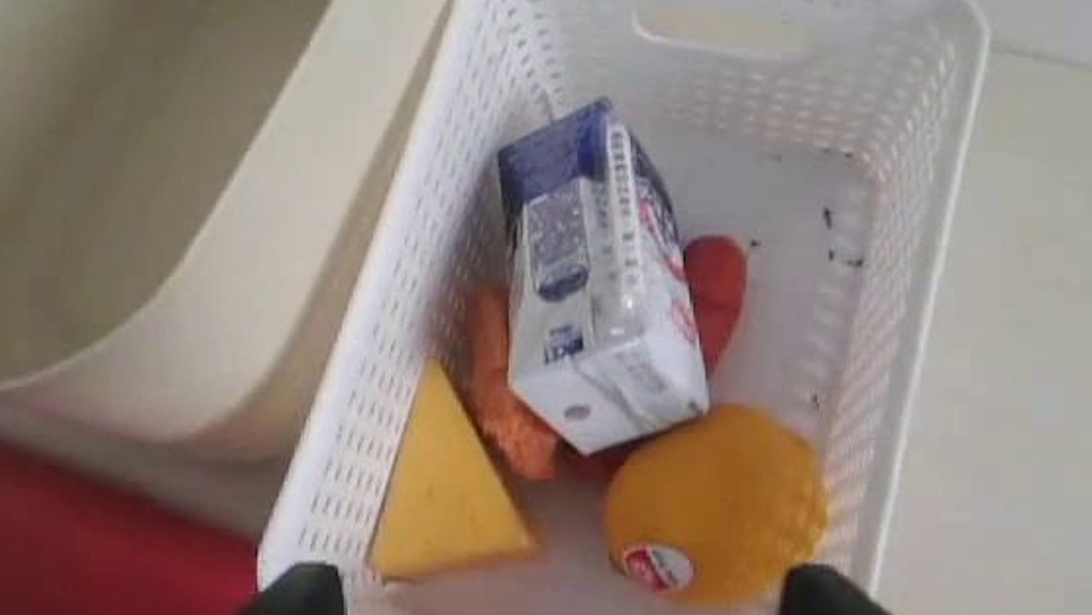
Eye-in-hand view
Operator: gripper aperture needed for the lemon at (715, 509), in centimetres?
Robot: approx. 6.4 centimetres
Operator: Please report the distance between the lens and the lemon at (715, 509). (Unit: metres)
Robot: approx. 0.266 metres
